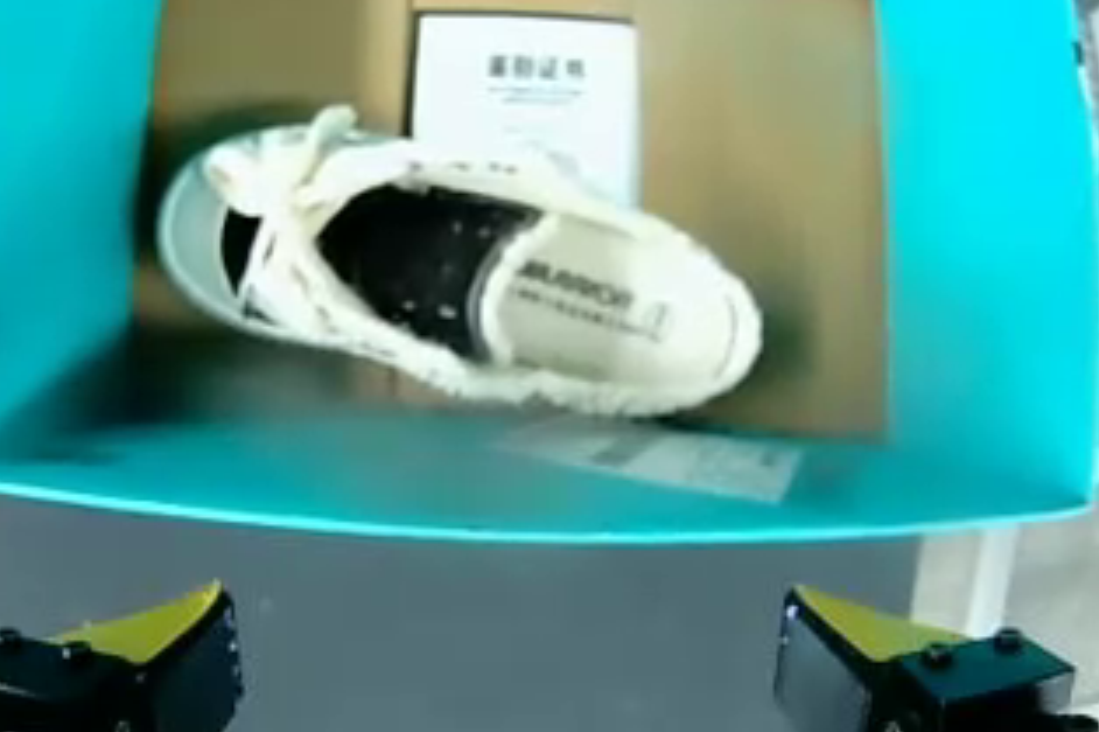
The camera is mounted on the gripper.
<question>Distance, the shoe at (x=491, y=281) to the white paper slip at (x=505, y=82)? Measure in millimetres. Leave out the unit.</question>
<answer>138</answer>
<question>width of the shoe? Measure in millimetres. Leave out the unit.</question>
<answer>82</answer>
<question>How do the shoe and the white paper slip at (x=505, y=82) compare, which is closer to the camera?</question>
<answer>shoe</answer>
